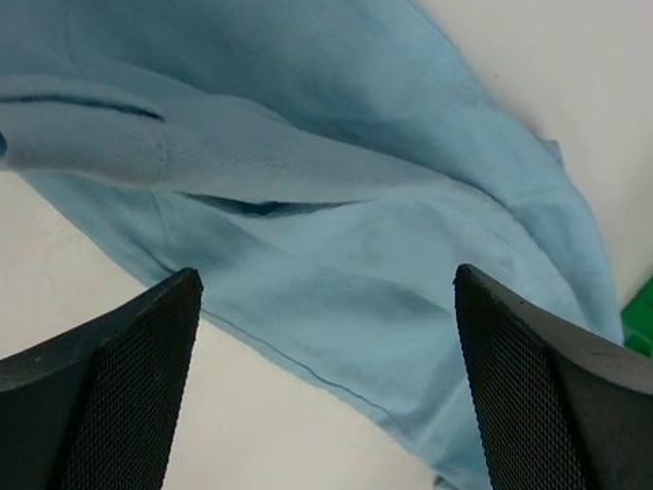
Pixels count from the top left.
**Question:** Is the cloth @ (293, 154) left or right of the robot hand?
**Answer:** Left, I think.

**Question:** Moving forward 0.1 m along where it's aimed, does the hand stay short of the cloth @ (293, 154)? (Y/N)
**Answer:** N

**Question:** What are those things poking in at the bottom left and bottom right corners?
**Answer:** They are the dark, textured fingers of a gripper.

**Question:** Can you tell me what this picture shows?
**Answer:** A rumpled light blue piece of fabric lies on a pale surface, with two dark textured gripper fingers reaching in from the bottom and a bit of something green at the right edge.

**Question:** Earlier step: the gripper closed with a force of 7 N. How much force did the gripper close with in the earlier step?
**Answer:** 7 N

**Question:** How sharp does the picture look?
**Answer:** Somewhat soft and slightly blurry

